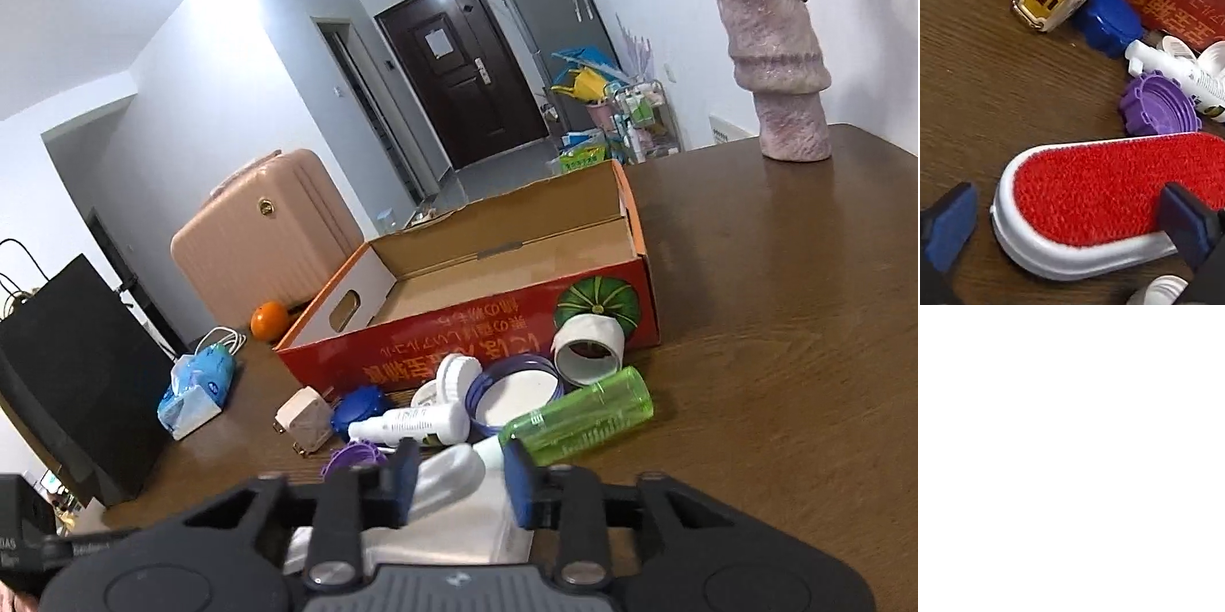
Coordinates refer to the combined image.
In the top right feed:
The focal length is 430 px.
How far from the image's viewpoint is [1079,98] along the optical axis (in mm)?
232

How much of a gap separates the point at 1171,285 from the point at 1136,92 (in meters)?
0.105

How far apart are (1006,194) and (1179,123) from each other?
0.440 feet

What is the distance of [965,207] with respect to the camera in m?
0.130

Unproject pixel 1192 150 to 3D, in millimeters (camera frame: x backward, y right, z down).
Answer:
(-185, 53, 0)

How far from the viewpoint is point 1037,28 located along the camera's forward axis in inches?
9.16

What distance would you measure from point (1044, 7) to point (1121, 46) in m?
0.057

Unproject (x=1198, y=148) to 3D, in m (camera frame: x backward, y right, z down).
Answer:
(-0.187, 0.057, -0.001)

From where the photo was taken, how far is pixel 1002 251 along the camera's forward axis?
0.538 feet

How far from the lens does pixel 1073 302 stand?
0.171 metres

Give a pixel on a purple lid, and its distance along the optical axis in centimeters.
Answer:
(1159, 104), 24.3 centimeters

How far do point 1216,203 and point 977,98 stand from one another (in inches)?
4.49

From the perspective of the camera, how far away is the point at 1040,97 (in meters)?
0.214

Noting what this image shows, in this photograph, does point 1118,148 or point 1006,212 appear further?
point 1118,148

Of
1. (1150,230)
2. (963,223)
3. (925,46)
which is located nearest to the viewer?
(963,223)

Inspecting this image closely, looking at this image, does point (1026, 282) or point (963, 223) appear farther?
point (1026, 282)

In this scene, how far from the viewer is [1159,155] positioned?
174 mm

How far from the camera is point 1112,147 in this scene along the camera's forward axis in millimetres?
168

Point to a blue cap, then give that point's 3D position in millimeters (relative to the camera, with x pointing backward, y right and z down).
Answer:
(1107, 23), at (-252, 22, -78)
